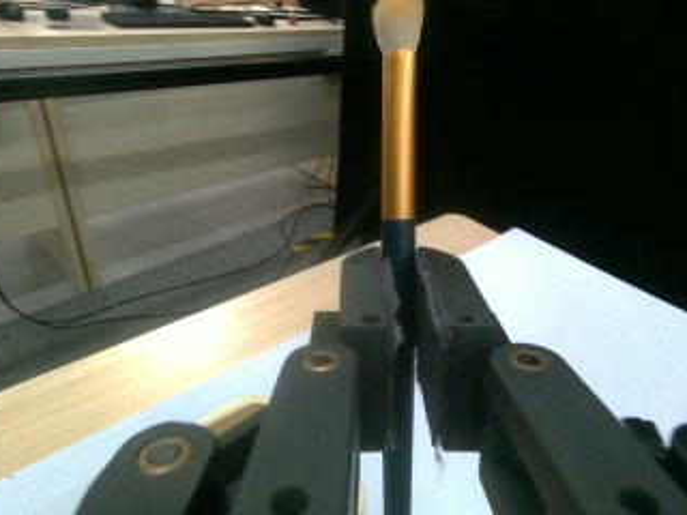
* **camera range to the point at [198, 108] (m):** 1.42
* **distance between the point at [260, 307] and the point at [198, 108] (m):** 1.12
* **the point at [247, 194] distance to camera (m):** 2.00
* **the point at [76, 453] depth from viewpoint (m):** 0.31
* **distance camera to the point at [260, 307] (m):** 0.48
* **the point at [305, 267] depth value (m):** 1.70
